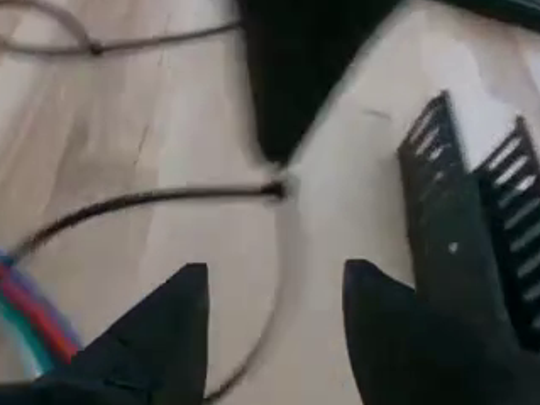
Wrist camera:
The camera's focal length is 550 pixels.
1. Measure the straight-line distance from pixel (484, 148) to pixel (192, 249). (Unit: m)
Approx. 0.217 meters
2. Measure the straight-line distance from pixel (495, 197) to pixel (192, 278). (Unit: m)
Approx. 0.248 meters
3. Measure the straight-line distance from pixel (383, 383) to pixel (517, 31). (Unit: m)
Approx. 0.475 meters
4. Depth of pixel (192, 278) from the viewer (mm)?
Approx. 94 millimeters
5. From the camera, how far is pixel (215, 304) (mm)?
Approx. 221 millimeters
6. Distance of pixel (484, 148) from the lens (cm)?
Approx. 35.8 centimeters
